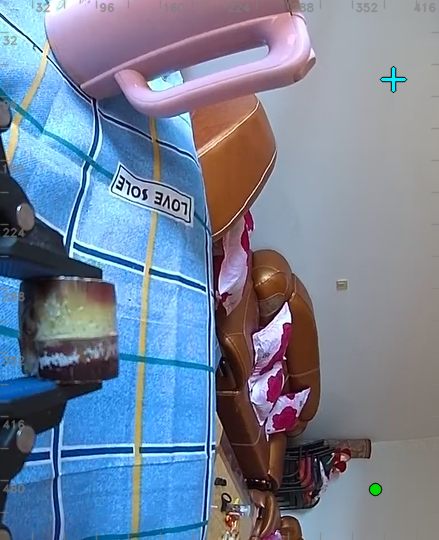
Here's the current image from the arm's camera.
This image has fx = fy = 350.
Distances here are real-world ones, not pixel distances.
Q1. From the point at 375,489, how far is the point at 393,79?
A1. approximately 419 cm

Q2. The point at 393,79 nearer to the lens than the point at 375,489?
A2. yep

